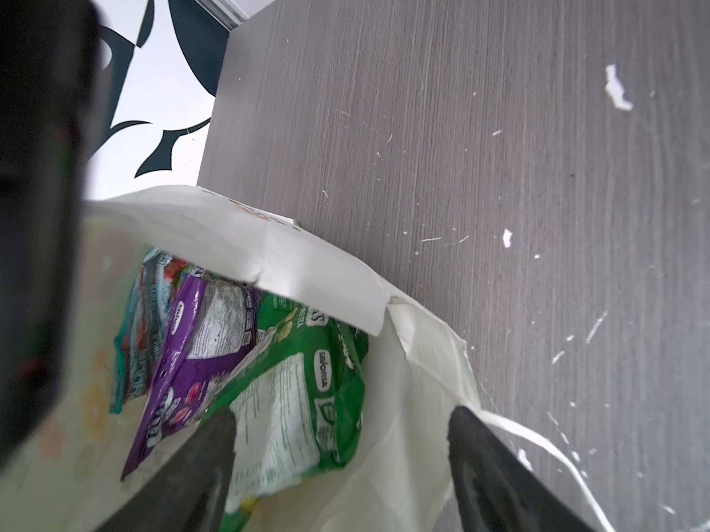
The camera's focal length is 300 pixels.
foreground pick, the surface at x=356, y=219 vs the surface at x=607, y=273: The surface at x=607, y=273.
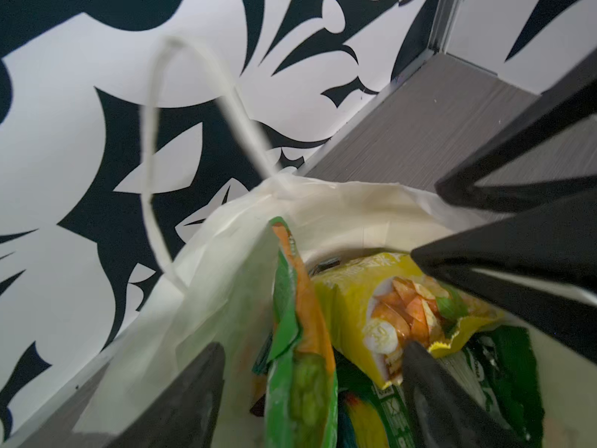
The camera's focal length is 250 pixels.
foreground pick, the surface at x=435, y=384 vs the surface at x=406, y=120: The surface at x=435, y=384.
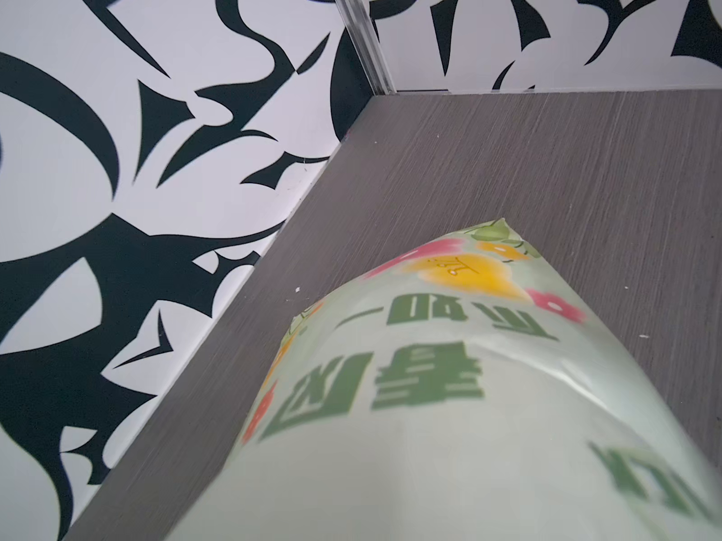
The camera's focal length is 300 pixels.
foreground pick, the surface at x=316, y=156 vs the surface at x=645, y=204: The surface at x=645, y=204.
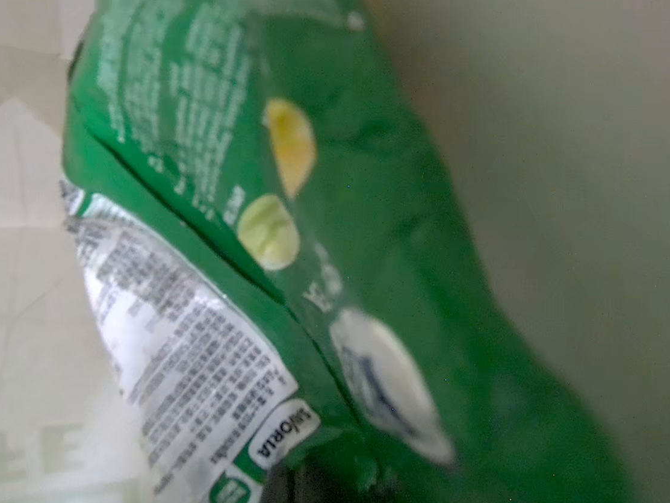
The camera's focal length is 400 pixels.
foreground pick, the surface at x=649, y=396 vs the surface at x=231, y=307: The surface at x=649, y=396.
